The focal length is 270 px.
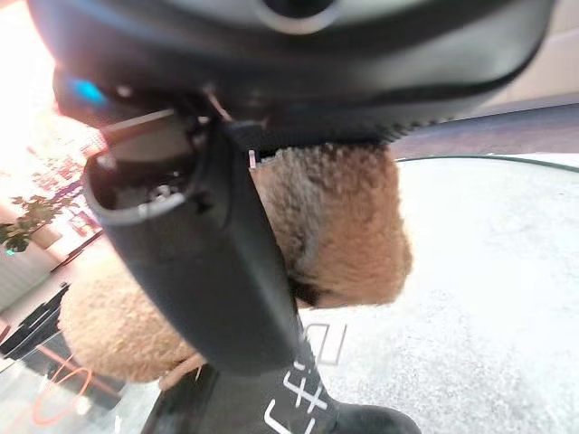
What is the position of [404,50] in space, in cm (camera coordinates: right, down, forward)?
(1.9, -2.9, 4.5)

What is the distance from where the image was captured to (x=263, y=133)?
6.1 cm

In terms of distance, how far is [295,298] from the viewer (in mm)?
95

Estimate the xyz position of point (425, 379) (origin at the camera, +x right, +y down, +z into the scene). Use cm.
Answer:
(20.9, 23.3, 41.6)

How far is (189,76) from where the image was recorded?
0.046 m

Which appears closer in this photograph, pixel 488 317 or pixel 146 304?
pixel 146 304

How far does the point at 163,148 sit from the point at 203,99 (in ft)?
0.040

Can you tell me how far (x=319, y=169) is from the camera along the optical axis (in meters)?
0.073

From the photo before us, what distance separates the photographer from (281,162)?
0.255 feet

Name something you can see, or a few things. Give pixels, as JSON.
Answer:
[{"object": "cloth", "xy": [348, 226]}]

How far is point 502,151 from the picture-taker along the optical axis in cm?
73.7

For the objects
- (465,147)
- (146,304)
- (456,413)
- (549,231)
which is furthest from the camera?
(465,147)

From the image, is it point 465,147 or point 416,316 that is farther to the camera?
point 465,147

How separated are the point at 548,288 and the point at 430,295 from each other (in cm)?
17.6

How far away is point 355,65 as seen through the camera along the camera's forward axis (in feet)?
0.150

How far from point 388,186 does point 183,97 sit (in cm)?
5.3

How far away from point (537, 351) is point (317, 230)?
19.21 inches

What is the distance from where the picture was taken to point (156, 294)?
6.3 cm
